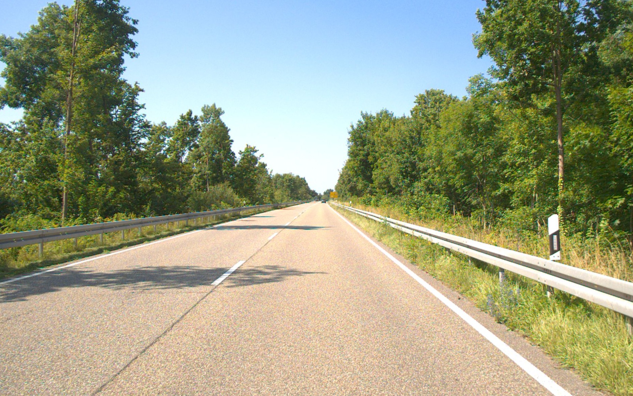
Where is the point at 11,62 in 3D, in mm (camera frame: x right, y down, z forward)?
(-18512, -7856, 36351)

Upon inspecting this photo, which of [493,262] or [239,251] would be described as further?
[239,251]

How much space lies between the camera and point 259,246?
61.9 feet

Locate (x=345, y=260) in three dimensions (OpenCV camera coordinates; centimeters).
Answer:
(72, 149, 1481)

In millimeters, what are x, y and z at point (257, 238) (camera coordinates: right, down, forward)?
(-2264, 1489, 22695)

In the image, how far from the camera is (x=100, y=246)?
17493mm

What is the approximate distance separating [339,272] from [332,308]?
4198 millimetres

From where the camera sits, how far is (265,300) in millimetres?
8979

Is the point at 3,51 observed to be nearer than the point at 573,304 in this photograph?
No

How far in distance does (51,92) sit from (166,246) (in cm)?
2625

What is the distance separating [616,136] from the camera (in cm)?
1460

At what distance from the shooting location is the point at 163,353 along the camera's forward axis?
5860mm

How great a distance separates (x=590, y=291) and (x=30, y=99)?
3773 centimetres

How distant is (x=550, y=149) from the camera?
1816cm

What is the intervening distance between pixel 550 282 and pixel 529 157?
43.8 feet

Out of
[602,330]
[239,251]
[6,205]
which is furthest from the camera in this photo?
[6,205]

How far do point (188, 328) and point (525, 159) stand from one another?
50.2ft

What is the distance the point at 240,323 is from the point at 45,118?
35878mm

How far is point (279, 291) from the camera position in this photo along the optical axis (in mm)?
9794

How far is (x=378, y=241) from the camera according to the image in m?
21.1

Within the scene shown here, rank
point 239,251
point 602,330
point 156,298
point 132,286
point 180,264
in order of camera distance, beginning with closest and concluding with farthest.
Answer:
point 602,330
point 156,298
point 132,286
point 180,264
point 239,251

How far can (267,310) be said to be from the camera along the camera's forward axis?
8064 mm

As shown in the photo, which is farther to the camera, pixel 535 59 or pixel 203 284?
pixel 535 59
